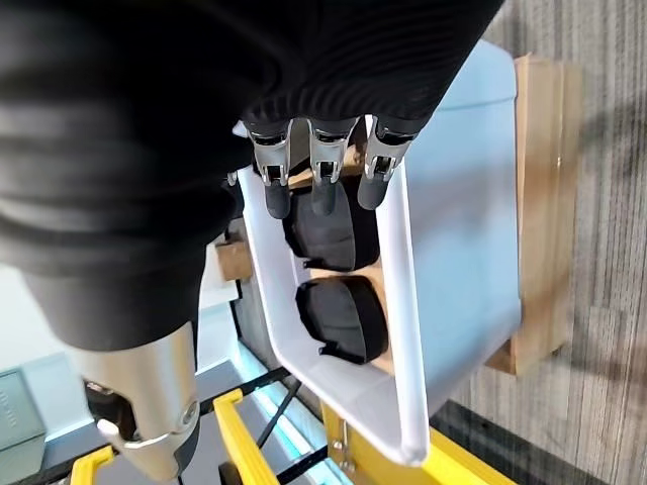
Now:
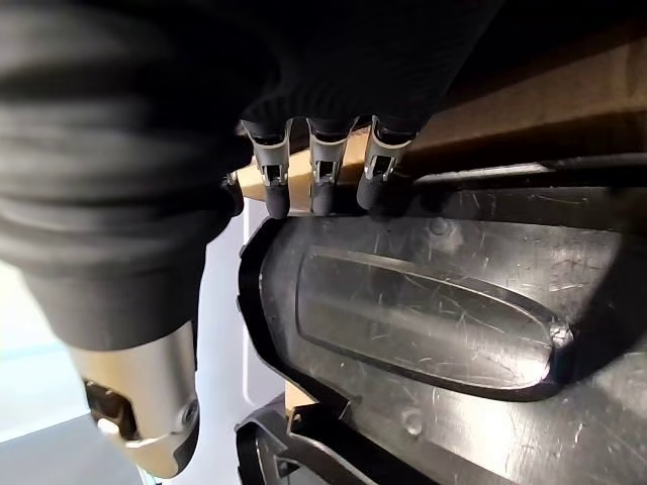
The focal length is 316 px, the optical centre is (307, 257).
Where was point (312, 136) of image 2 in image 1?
on the gripper
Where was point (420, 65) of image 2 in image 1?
on the gripper
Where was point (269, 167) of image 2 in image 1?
on the gripper
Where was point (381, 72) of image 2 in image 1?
on the gripper
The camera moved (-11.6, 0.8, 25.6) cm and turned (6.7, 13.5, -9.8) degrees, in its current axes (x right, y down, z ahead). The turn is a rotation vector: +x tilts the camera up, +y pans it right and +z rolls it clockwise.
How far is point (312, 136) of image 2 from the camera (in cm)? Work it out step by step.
Same point in image 1: it moves with the camera, so can't triangulate
Estimated depth: about 13.5 cm
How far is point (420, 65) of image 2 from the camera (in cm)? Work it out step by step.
Same point in image 1: it moves with the camera, so can't triangulate
Estimated depth: about 6.5 cm
